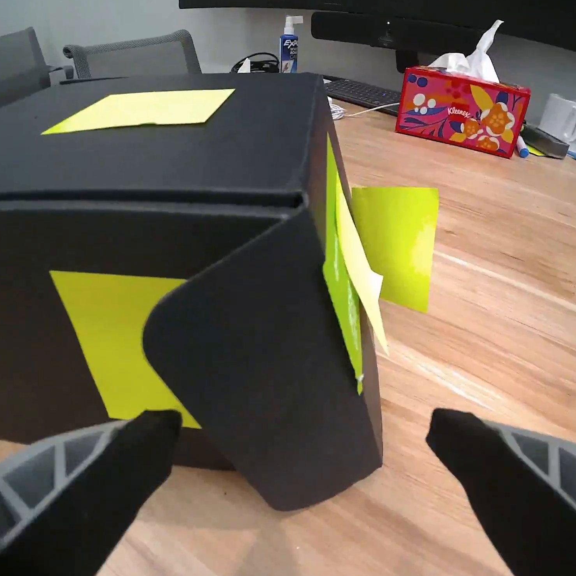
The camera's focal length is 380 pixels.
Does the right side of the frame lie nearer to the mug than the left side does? Yes.
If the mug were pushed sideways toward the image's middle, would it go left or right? Left.
